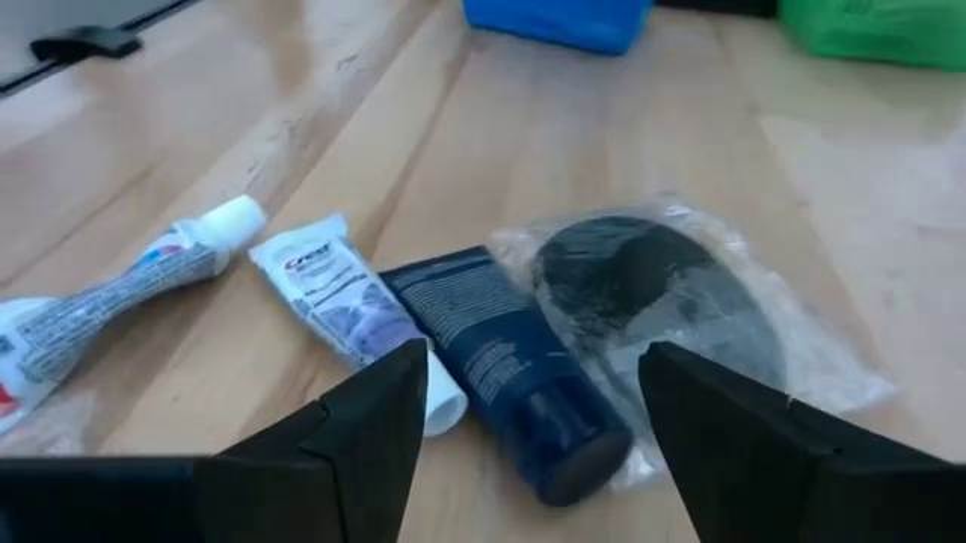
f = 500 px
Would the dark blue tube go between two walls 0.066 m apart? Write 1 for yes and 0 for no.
1
